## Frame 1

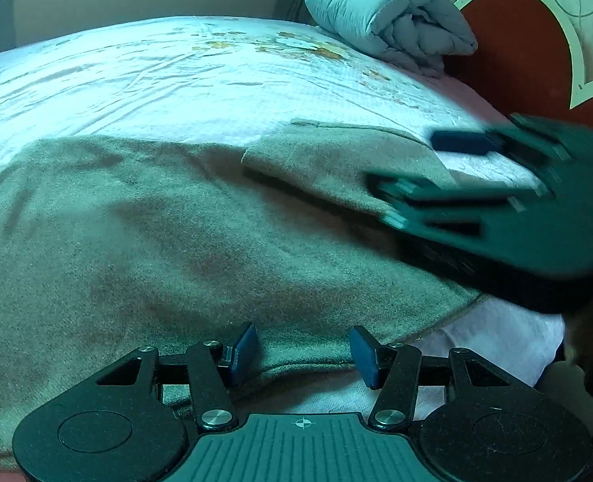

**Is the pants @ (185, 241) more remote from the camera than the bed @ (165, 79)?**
No

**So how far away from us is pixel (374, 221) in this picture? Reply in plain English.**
The estimated depth of pixel (374, 221) from the camera is 21.4cm.

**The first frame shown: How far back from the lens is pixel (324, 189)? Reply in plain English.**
The distance from the camera to pixel (324, 189) is 21.0cm.

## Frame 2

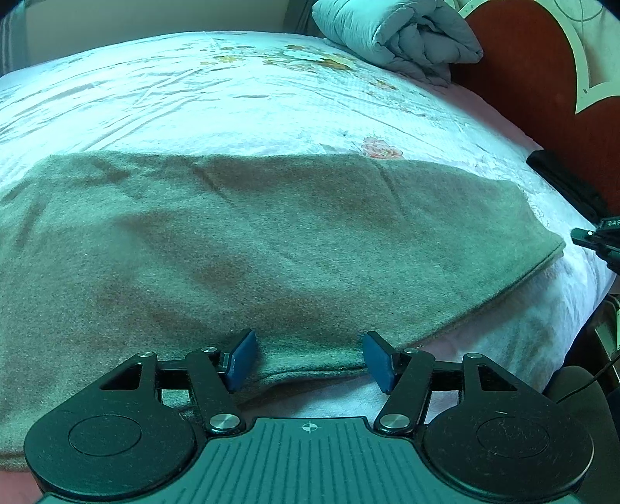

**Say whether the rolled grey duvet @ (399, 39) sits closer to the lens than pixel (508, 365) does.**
No

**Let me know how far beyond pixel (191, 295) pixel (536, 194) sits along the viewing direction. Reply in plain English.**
The difference in camera distance, pixel (536, 194) minus pixel (191, 295), is 30.6cm.

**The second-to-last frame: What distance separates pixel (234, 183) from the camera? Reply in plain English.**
Pixel (234, 183) sits 20.9cm from the camera.

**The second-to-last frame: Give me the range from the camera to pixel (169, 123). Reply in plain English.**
From the lens, pixel (169, 123) is about 26.2cm away.

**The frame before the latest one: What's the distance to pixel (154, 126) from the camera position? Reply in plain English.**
In camera coordinates, pixel (154, 126) has a depth of 25.3cm.

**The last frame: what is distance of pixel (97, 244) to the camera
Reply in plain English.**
The depth of pixel (97, 244) is 14.2cm.

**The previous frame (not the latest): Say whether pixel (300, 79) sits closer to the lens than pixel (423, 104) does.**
Yes

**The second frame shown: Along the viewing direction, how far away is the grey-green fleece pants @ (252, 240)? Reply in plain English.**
The camera sees the grey-green fleece pants @ (252, 240) at a depth of 17.8cm.

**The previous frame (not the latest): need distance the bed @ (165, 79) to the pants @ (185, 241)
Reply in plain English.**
Straight-line distance, the bed @ (165, 79) to the pants @ (185, 241): 30.8cm.

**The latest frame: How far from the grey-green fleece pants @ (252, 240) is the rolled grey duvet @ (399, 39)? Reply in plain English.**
The rolled grey duvet @ (399, 39) and the grey-green fleece pants @ (252, 240) are 90.0cm apart.

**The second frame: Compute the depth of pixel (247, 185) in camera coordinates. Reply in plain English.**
The depth at pixel (247, 185) is 20.3cm.

